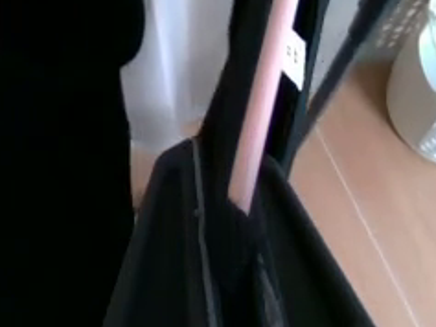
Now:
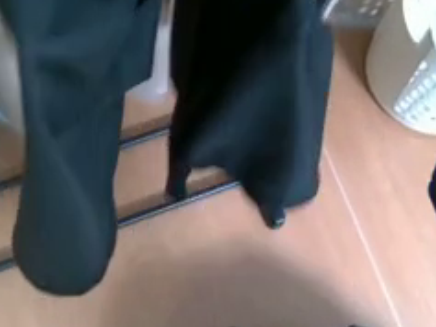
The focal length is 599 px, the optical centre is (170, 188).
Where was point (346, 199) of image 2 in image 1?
[375, 243]
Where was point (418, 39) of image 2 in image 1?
out of view
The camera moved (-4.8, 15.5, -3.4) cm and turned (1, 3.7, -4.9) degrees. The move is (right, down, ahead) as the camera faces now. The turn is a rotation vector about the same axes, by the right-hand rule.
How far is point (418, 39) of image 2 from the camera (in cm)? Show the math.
Match in image 1: out of view, so can't triangulate
Estimated depth ≈ 112.5 cm
